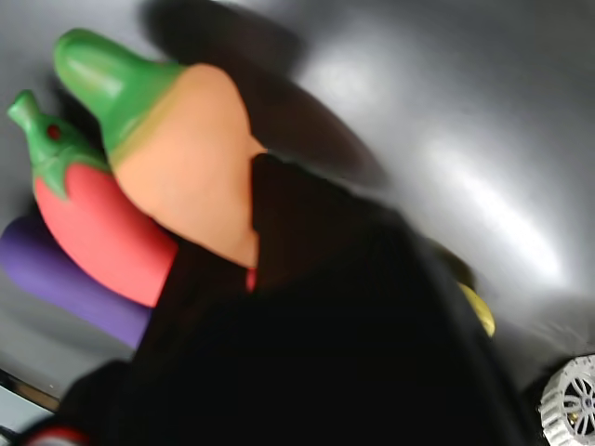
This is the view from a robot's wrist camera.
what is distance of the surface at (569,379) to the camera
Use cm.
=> Close to 29.0 centimeters.
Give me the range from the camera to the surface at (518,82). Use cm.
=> The surface at (518,82) sits about 12.5 centimeters away.
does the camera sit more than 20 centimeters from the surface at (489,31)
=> No
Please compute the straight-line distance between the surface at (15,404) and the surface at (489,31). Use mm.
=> Best guess: 574 millimeters.
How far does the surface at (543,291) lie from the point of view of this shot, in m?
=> Close to 0.219 meters.
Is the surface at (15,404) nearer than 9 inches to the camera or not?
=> No
